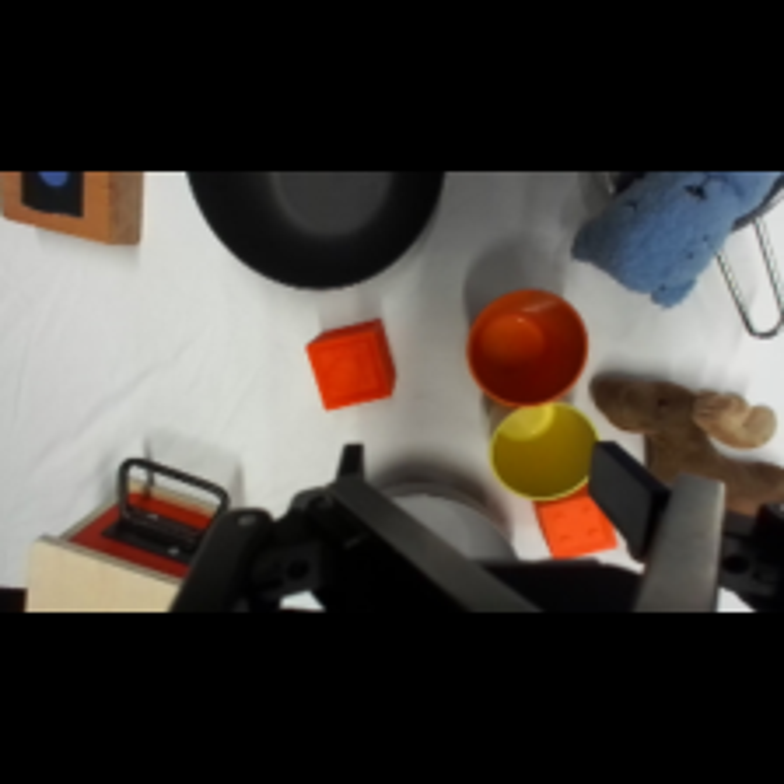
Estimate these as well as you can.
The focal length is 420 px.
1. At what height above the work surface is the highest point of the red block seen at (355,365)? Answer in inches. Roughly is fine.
~2 inches
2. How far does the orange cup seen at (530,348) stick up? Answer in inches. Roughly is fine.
~3 inches
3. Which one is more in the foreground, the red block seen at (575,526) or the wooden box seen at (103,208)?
the wooden box
